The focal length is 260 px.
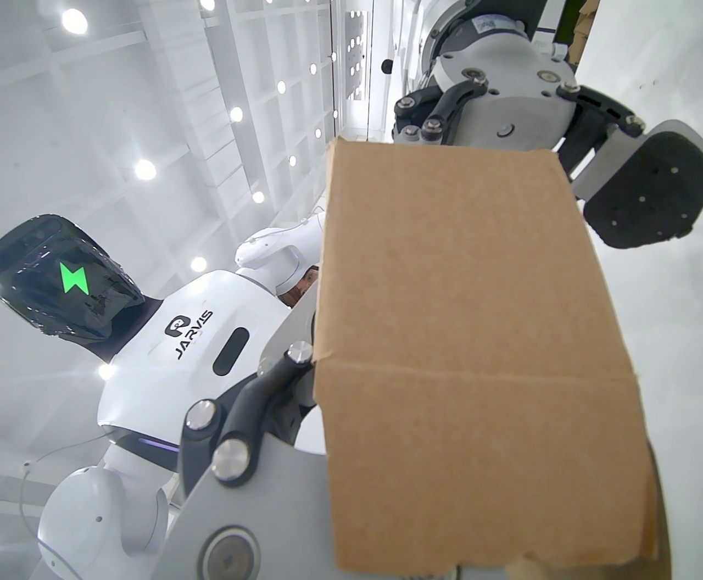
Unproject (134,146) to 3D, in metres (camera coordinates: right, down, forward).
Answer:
(-2.895, -1.798, 3.406)

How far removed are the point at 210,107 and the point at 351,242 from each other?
17.207 feet

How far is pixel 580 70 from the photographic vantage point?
1.170 ft

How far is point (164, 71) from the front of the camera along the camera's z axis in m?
3.382

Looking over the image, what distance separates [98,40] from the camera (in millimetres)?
2667

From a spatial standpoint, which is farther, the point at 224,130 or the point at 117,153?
the point at 224,130

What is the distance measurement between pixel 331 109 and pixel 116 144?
4734 millimetres

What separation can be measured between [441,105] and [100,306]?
1.792 ft

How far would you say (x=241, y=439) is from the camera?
5.9 centimetres

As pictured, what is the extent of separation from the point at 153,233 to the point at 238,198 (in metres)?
1.559

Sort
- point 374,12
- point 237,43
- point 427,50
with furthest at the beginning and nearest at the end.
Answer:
point 374,12, point 237,43, point 427,50

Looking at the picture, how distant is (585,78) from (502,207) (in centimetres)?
48.3

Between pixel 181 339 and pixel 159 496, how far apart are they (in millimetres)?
231

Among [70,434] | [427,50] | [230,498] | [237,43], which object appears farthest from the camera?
[237,43]

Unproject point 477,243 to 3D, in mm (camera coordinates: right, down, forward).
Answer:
(38, -10, 75)

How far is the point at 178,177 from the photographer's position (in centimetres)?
399.6

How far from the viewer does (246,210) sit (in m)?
5.056

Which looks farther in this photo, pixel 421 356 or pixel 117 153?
pixel 117 153

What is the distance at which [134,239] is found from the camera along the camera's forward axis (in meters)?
3.646

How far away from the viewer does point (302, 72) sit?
16.934 ft

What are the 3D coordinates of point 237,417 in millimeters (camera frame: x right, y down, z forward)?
(-27, 35, 63)

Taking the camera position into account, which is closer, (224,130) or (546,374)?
(546,374)

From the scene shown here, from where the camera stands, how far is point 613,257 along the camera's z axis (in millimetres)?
276
